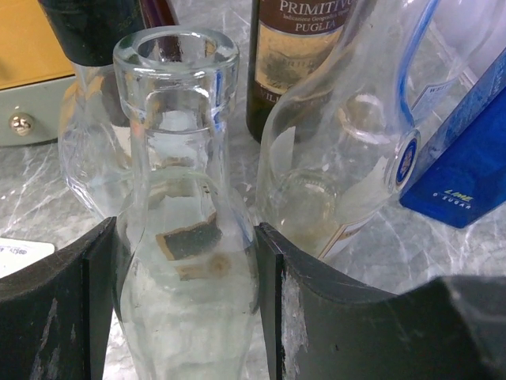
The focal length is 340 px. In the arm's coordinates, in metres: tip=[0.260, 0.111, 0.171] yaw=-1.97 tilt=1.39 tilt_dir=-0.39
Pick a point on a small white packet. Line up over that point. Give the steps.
Small white packet: at (1, 255)
Spot straight below the gripper: (190, 231)
Gap right in the image: about -0.203 m
Gap up in the image: about 0.048 m (as if seen from straight overhead; perspective puts the point's pixel below the landing spot)
Image right, in the arm's axes = (cos(yaw), sin(yaw)) = (cos(-1.97), sin(-1.97)) = (-0.389, -0.921)
Image up, in the arm's axes = (-sin(yaw), cos(yaw)) = (0.921, -0.389)
Move = gap right * image right + gap up * image up = -0.203 * (-0.389, -0.921) + 0.048 * (0.921, -0.389) = (0.123, 0.168) m
Goal = tip + move = (0.260, 0.111) + (0.123, 0.168) = (0.383, 0.279) m
Distance to move = sqrt(0.123^2 + 0.168^2) = 0.208 m
Lined up before moving (within 0.02 m)? 0.208 >= 0.02, so no
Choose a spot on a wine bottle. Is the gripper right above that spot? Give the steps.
Wine bottle: at (296, 27)
Spot straight below the gripper: (190, 231)
Gap right in the image: about 0.068 m
Gap up in the image: about 0.152 m
Image right, in the arm's axes = (cos(yaw), sin(yaw)) = (cos(-1.97), sin(-1.97)) = (-0.389, -0.921)
Image up, in the arm's axes = (-sin(yaw), cos(yaw)) = (0.921, -0.389)
Move = gap right * image right + gap up * image up = 0.068 * (-0.389, -0.921) + 0.152 * (0.921, -0.389) = (0.114, -0.122) m
Goal = tip + move = (0.260, 0.111) + (0.114, -0.122) = (0.374, -0.011) m
Distance to move = sqrt(0.114^2 + (-0.122)^2) = 0.167 m
Lined up (within 0.02 m)? 0.167 >= 0.02, so no
